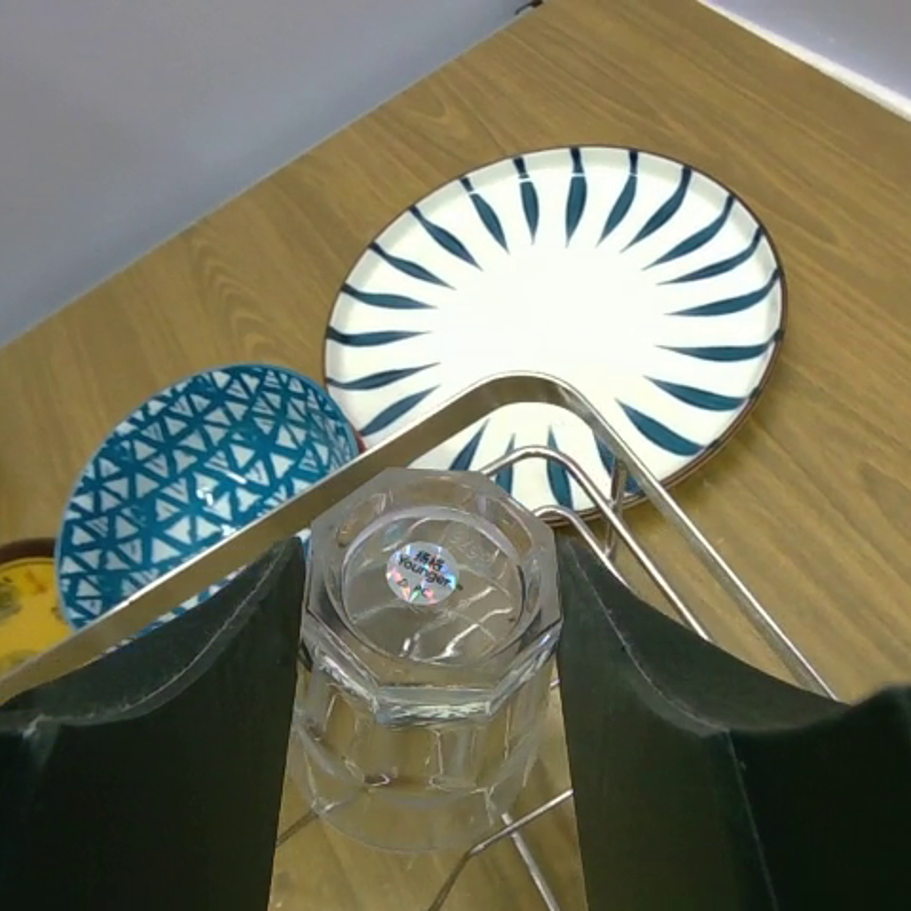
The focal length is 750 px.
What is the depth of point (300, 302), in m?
0.40
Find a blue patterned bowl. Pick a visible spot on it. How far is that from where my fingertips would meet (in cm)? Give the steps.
Where the fingertips would meet: pixel (430, 558), depth ≈ 14.9 cm
Blue patterned bowl: pixel (190, 475), depth ≈ 30.8 cm
Ahead = object depth - fingertip depth = 30.8 - 14.9 = 15.9 cm
Right of the fingertips ≈ -10.6 cm
Down from the fingertips ≈ -1.3 cm
Total distance = sqrt(ahead^2 + right^2 + down^2) = sqrt(15.9^2 + (-10.6)^2 + (-1.3)^2) = 19.2 cm
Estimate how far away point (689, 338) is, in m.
0.31
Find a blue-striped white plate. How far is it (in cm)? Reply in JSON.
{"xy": [608, 285], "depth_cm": 33.5}
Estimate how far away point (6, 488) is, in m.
0.39
